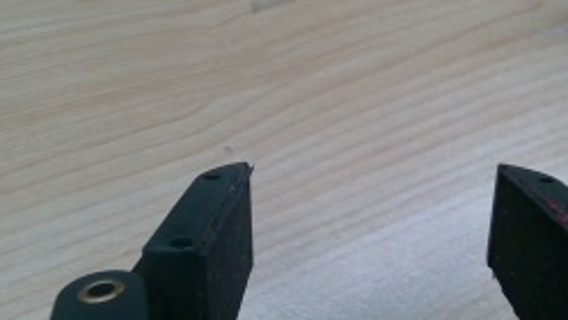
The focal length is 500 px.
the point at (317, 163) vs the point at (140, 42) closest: point at (317, 163)
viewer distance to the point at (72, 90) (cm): 19.6
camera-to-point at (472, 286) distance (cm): 13.0
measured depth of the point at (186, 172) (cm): 16.5
